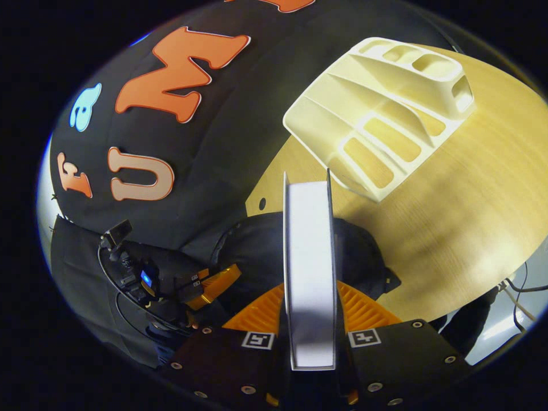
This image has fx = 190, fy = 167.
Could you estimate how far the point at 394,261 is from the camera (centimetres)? 26.5 cm.
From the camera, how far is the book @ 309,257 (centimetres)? 11.3 cm.
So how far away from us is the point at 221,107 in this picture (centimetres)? 47.9 cm.
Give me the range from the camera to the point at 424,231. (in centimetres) 22.7 cm.
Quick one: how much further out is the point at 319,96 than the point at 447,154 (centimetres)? 12.3 cm.
